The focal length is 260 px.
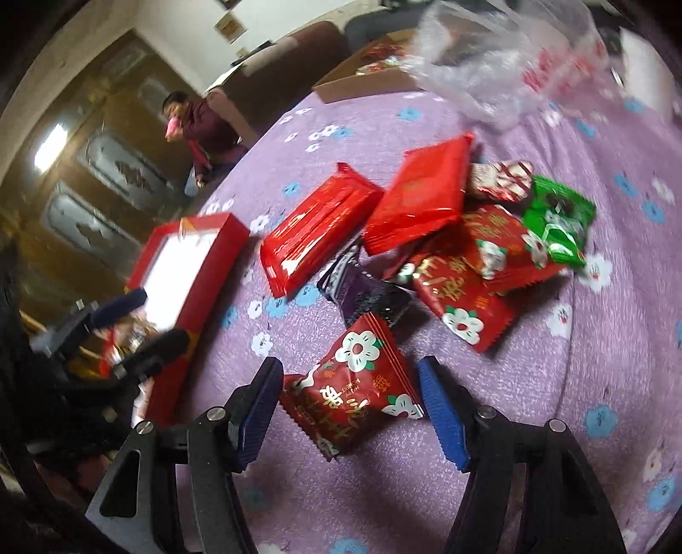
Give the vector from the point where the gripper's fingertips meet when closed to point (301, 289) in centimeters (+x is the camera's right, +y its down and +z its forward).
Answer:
(-3.3, -3.9, 5.2)

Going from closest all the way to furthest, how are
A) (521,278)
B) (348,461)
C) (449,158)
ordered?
(521,278) < (348,461) < (449,158)

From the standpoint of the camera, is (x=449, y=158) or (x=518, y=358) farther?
(x=449, y=158)

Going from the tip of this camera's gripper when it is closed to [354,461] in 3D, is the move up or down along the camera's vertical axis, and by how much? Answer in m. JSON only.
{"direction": "down", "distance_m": 0.048}

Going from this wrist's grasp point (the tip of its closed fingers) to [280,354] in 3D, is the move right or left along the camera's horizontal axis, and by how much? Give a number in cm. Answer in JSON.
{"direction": "left", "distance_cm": 4.5}

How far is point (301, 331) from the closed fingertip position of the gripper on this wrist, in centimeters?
4.9

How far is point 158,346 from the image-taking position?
11.4 cm

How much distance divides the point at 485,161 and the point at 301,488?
0.24m

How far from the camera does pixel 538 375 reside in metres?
0.09

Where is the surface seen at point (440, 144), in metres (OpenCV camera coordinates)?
(0.066, -0.107, 0.158)

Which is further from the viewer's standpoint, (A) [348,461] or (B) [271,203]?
(B) [271,203]

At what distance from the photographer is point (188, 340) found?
13.2 centimetres

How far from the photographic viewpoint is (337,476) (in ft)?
0.37

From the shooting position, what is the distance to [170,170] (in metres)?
2.23

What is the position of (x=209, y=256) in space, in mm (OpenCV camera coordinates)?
(-117, -32, 201)

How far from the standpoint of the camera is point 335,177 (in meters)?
0.20

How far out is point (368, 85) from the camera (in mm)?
275

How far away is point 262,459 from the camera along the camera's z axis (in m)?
0.13

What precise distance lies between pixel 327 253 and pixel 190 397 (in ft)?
0.56

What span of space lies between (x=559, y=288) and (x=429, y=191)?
0.282 ft

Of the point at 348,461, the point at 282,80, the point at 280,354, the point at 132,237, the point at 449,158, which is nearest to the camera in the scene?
the point at 348,461

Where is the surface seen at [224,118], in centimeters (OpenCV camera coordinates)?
(-64.1, -91.4, 103.6)

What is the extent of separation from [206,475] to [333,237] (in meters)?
0.16

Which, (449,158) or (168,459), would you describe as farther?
(449,158)

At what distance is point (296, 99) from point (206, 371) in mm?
1485

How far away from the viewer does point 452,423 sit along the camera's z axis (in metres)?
0.07

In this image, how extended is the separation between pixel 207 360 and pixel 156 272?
23.9 cm
